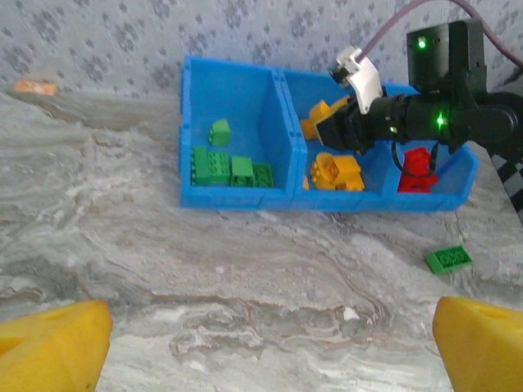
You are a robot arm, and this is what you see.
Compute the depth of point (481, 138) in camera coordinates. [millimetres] ~310 millimetres.
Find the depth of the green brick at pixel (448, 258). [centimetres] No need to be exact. ~49 centimetres.
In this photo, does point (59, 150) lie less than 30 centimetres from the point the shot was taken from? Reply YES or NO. NO.
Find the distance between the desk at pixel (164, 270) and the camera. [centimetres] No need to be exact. ~40 centimetres.
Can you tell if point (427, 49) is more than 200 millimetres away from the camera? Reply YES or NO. YES.
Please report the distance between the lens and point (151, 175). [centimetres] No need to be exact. ~49 centimetres.
